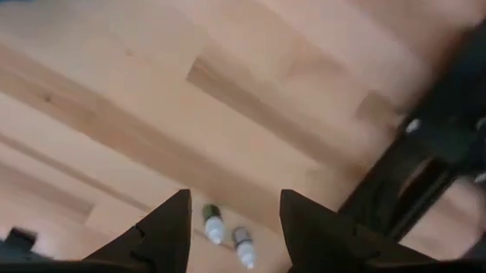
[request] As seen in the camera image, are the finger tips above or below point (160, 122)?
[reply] Below.
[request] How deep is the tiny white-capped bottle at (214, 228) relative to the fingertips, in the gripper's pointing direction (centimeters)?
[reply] 13 centimeters.
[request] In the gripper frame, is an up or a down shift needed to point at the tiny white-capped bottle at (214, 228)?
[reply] Down.
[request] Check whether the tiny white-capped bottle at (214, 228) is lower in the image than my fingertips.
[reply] Yes.
